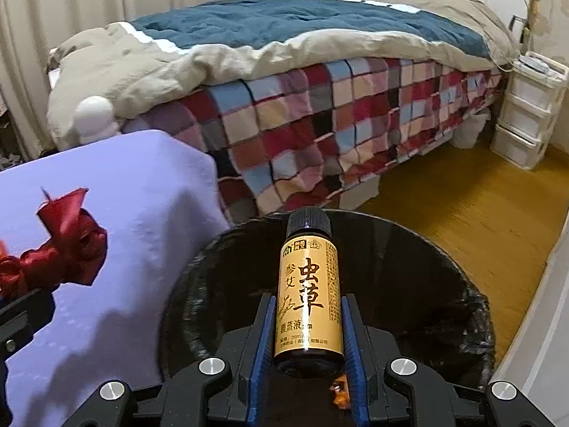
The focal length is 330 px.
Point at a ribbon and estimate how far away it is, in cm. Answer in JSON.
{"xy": [65, 247], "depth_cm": 12.5}
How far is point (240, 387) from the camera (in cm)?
7.3
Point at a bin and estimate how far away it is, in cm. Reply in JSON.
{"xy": [443, 285], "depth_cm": 29.1}
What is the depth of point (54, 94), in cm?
49.7
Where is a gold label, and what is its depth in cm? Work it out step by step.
Position in the image: (309, 296)
Endpoints: (278, 295), (340, 294)
Apparent size = √((340 - 278)² + (295 - 294)²) = 62 px
Real size ≈ 2.2 cm
Depth = focal length × real size / apparent size = 330 × 2.2 / 62 = 11.7 cm
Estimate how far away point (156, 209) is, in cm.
24.7
